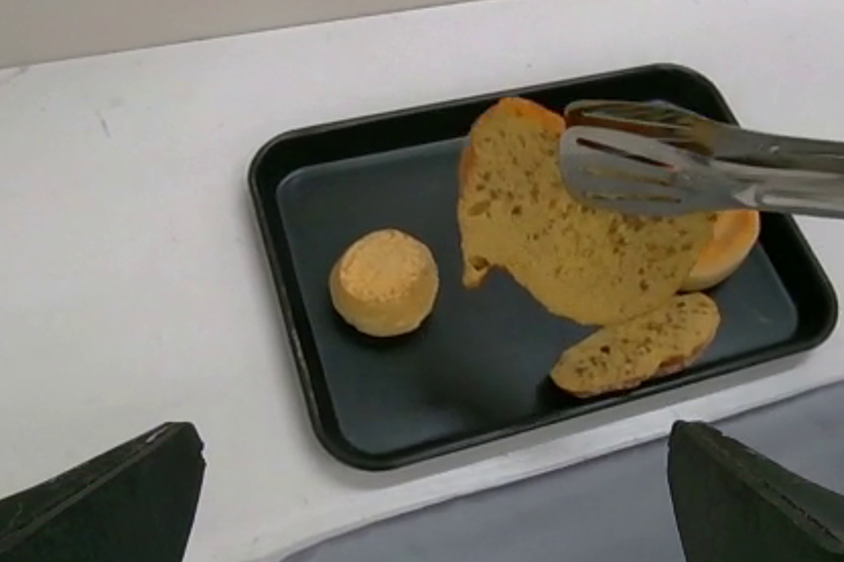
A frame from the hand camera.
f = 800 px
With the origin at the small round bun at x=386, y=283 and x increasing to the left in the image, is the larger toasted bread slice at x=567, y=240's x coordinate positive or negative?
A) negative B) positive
A)
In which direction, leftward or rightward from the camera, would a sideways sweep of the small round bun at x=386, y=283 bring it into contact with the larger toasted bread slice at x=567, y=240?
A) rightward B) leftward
A)
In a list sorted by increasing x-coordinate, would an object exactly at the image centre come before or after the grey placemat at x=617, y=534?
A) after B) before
B)
